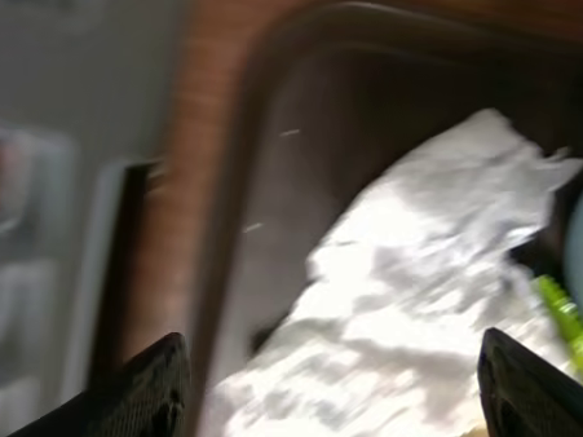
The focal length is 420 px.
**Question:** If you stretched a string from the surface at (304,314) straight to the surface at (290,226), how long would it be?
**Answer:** 3.7 centimetres

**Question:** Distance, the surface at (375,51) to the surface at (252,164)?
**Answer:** 7.1 centimetres

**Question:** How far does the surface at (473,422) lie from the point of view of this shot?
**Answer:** 15.0 centimetres

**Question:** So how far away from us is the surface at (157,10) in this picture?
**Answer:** 18.5 centimetres

